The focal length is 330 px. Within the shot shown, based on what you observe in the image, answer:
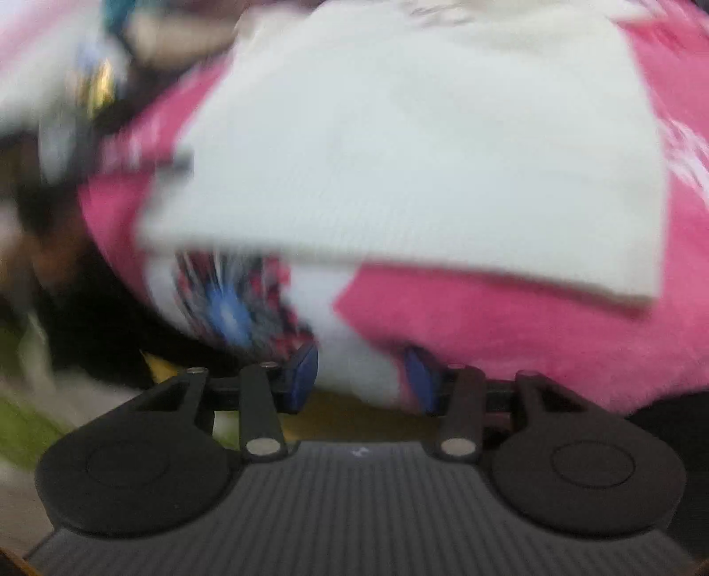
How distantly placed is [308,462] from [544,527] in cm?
4.6

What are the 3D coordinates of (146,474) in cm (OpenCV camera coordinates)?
(-4.1, 3.6, 4.6)

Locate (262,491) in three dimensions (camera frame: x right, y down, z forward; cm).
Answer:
(-1.7, 3.6, 4.9)

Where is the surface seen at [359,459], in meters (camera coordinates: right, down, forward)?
(0.000, 0.033, 0.059)

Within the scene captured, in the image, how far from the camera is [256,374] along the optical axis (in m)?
0.089

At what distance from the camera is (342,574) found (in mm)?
32

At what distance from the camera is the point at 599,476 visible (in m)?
0.044

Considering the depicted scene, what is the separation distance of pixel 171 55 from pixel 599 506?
80.2 cm

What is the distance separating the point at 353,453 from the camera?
61 mm

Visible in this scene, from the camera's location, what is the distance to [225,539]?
0.122 feet

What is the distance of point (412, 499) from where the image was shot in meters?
0.048

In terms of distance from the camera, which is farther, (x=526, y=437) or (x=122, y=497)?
(x=526, y=437)

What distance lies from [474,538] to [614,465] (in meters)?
0.035

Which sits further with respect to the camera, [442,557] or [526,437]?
[526,437]

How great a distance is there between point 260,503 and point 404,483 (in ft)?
0.085

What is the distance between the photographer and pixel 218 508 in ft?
0.142

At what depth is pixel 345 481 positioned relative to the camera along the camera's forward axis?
0.053m

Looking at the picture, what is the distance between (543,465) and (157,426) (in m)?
0.082

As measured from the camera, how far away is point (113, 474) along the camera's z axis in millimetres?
43

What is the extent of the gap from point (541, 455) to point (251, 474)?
0.189 feet

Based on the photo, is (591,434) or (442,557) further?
(591,434)
